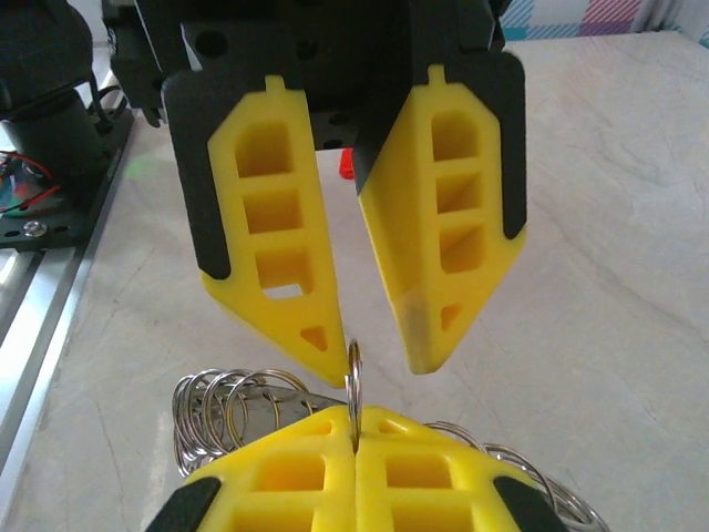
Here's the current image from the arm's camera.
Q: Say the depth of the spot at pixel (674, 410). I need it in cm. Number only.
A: 24
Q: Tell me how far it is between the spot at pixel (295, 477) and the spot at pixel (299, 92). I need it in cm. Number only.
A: 7
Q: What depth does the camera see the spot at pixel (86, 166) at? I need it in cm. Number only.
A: 37
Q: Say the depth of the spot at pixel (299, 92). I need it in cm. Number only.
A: 9
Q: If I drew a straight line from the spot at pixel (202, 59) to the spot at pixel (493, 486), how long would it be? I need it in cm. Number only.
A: 9
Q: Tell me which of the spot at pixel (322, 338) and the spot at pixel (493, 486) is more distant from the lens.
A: spot at pixel (322, 338)
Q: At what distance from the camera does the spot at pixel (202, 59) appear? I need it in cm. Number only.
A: 8
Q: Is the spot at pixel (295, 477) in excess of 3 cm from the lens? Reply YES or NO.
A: YES
